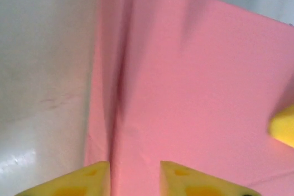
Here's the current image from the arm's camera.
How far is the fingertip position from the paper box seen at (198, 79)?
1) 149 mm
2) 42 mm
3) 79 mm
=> 3
